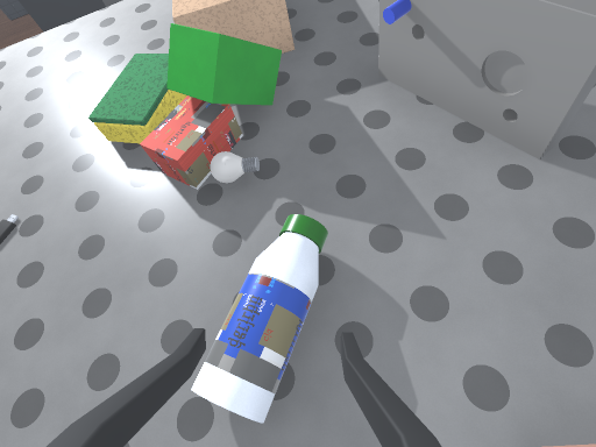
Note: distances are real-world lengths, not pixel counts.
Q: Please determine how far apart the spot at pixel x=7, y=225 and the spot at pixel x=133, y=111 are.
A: 15.0 cm
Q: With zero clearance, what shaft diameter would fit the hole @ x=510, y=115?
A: 1.1 cm
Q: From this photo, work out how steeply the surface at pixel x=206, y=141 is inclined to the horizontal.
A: 90°
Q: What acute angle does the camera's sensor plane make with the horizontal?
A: 33°
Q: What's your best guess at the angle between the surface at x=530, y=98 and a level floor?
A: 90°
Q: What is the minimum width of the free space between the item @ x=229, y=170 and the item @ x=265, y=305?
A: 6.4 cm
